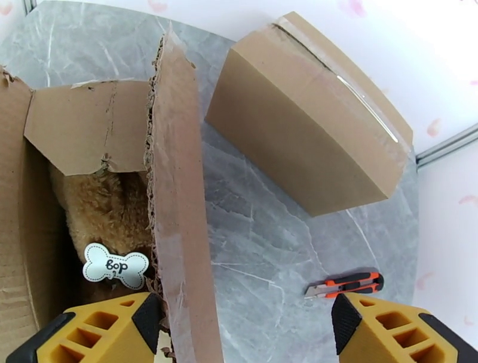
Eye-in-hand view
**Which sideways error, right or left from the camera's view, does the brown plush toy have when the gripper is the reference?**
left

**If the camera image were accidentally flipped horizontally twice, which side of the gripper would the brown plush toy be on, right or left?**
left

